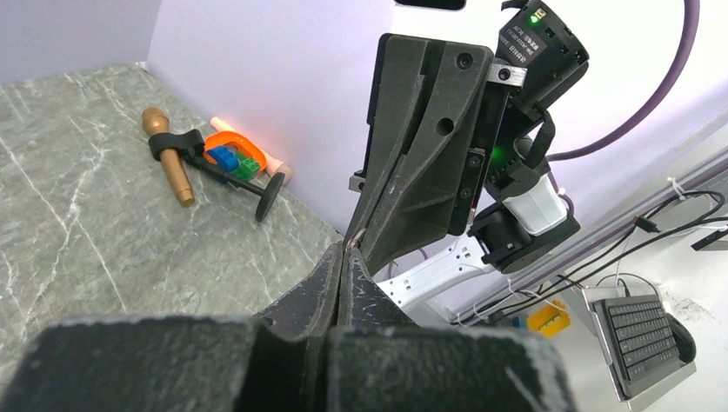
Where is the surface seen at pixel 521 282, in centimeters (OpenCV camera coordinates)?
(34.2, 16.7, 81.5)

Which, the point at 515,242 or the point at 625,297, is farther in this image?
the point at 625,297

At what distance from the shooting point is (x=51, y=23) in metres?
0.653

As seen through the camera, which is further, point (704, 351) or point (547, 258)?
point (704, 351)

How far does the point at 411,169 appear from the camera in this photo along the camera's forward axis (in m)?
0.169

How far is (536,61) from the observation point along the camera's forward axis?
24.3cm

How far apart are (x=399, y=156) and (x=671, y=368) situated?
0.848m

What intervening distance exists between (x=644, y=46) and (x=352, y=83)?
1.652ft

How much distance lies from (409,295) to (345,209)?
37.4cm

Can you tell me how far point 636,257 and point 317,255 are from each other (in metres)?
0.746

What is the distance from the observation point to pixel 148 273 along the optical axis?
587 millimetres

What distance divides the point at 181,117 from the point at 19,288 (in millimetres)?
481

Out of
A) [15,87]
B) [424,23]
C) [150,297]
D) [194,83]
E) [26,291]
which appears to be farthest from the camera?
[194,83]

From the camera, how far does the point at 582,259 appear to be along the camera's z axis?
73.9 cm

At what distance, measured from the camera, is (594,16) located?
2.006ft

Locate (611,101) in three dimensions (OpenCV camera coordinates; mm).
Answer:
(437, -185, 660)

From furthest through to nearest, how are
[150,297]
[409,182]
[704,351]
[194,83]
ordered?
1. [704,351]
2. [194,83]
3. [150,297]
4. [409,182]

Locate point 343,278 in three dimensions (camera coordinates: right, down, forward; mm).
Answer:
(-6, 21, 108)

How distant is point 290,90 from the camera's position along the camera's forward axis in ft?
2.690

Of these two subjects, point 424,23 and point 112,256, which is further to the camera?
point 112,256

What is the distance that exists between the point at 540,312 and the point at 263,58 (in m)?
0.894

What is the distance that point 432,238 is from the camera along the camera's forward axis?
0.656 ft

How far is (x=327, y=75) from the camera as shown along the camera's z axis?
77.6 centimetres
